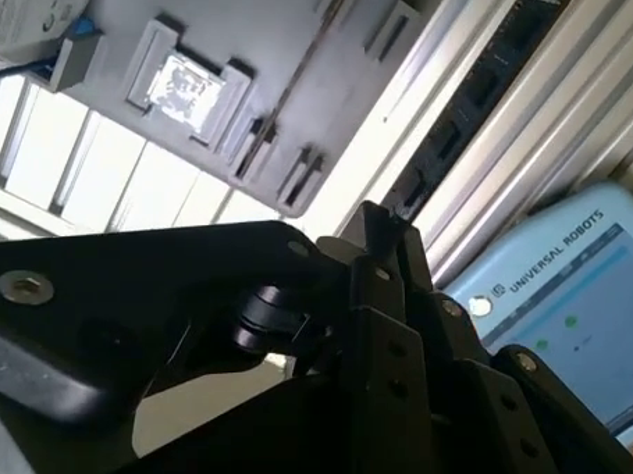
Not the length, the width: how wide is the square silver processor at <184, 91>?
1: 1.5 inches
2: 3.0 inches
1
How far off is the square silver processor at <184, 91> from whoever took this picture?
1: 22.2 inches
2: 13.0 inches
2
